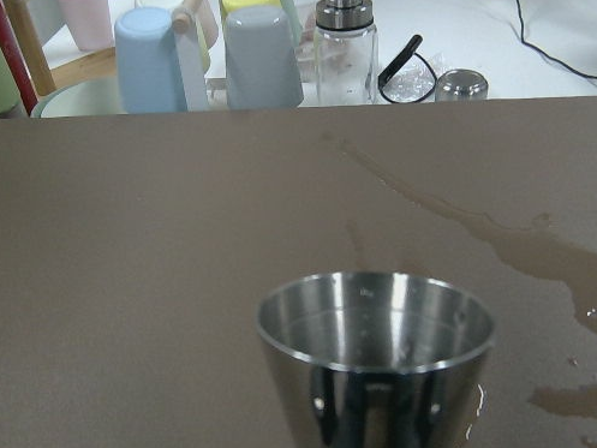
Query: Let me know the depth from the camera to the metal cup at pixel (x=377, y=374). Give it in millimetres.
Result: 164 mm
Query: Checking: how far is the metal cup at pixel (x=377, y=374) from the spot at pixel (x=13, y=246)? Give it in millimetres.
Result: 276 mm
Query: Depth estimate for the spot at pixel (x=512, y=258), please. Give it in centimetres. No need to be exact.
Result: 32 cm
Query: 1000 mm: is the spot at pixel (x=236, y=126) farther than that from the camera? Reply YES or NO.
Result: NO
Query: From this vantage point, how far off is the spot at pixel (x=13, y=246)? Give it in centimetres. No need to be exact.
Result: 35 cm
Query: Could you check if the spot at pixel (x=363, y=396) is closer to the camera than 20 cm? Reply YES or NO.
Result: YES
